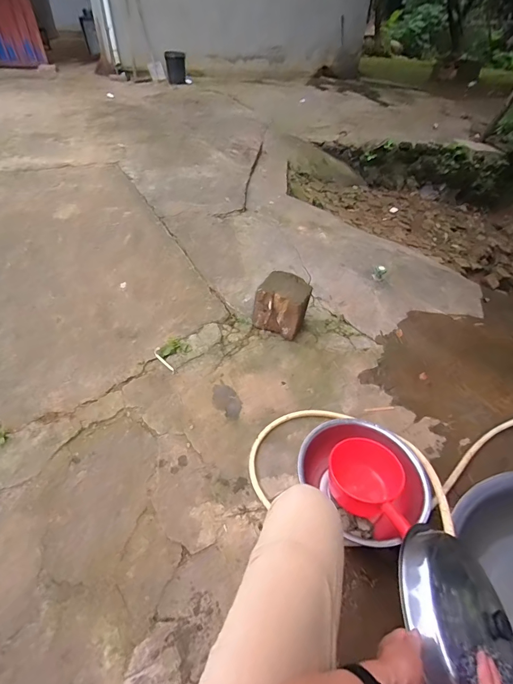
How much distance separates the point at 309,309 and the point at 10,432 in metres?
1.212

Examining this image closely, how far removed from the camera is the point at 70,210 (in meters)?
2.104

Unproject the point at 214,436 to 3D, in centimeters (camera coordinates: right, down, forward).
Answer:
(-13.6, 30.3, 114.5)

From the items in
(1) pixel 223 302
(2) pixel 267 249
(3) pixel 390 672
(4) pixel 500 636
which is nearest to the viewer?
(3) pixel 390 672

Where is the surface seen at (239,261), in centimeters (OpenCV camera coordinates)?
(-8.8, -42.4, 187.9)

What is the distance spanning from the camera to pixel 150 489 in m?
1.009

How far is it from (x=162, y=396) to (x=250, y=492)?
0.443 m

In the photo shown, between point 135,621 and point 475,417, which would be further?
point 475,417

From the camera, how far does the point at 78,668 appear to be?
2.434 ft

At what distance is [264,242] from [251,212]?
39.5cm

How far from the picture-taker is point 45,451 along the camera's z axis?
1.088 meters

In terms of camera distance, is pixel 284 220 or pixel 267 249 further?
pixel 284 220

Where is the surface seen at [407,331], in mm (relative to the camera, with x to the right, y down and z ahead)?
(690, -50, 1631)

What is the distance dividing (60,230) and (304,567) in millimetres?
2103

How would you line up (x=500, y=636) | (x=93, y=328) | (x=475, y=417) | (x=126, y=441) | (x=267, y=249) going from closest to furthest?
(x=500, y=636)
(x=126, y=441)
(x=475, y=417)
(x=93, y=328)
(x=267, y=249)

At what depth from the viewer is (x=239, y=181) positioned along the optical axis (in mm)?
2555

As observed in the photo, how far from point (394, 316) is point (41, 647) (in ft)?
5.428

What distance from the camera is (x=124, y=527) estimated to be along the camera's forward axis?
0.937 m

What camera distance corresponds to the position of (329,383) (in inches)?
52.79

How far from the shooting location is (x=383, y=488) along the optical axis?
102.4cm

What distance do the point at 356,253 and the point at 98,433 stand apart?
1.638m

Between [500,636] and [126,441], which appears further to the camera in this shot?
[126,441]

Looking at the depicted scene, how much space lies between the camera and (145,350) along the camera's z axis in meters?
1.393
